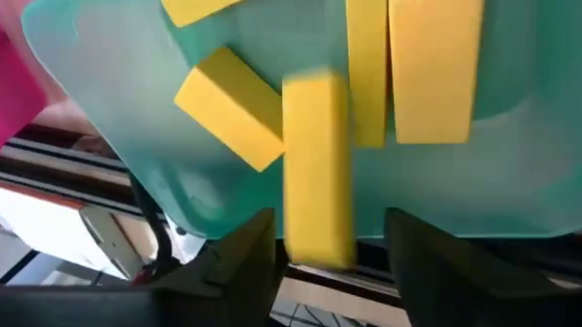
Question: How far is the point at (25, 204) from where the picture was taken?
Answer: I'd estimate 34.5 centimeters.

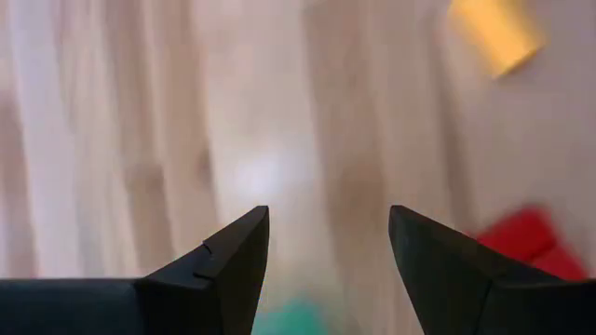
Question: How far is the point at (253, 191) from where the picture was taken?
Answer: I'd estimate 23.9 centimeters.

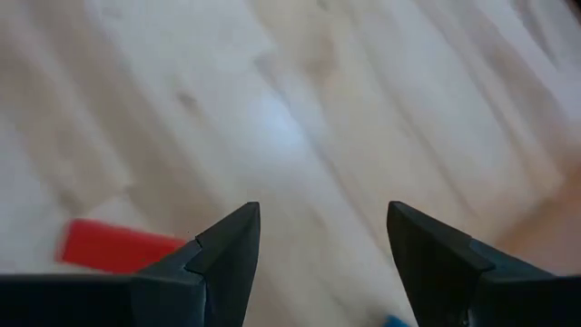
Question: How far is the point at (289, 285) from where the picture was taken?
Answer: I'd estimate 19.4 centimeters.

